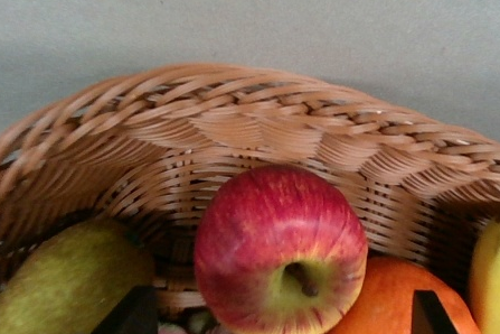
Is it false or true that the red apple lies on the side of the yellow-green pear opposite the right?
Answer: false
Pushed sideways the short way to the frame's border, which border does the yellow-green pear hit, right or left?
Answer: left
